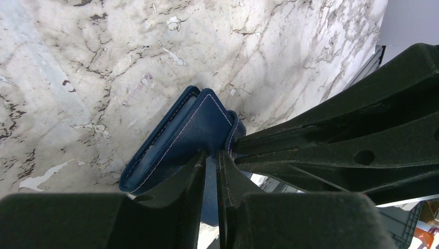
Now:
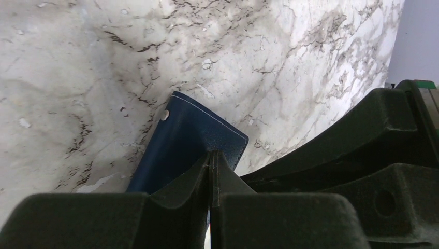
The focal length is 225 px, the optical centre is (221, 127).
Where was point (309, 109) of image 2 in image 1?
[298, 75]
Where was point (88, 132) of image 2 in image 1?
[21, 114]
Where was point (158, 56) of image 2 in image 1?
[105, 13]
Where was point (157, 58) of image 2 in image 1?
[104, 15]
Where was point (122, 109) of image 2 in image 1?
[65, 82]
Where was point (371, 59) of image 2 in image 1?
[363, 18]
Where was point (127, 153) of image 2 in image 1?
[82, 136]
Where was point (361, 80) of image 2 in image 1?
[352, 42]
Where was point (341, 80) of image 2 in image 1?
[331, 42]
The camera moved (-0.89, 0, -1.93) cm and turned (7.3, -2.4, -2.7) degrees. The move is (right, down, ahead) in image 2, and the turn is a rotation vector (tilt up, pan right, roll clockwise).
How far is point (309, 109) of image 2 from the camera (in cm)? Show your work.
Same point in image 1: (298, 75)
Lens distortion: small
Without the rotation = (298, 75) rotated by (-7.3, 2.4, 2.7) degrees = (309, 108)
Shift in y = 108 - 109 = -1 px, too small to triangulate
Depth by eye ≈ 27.8 cm
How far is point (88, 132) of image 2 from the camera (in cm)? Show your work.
Same point in image 1: (21, 114)
Lens distortion: small
Without the rotation = (21, 114) rotated by (-7.3, 2.4, 2.7) degrees = (38, 134)
Shift in x = 38 - 88 = -50 px
Pixels from centre = 38 - 221 = -183 px
Depth = (focal length · move right - pixels from centre · move ahead) / shift = (225 · (-0.89) - (-183) · (-1.93)) / (-50) = (-200.25 - 353.19) / (-50) = -553.44 / (-50) = 11.1 cm
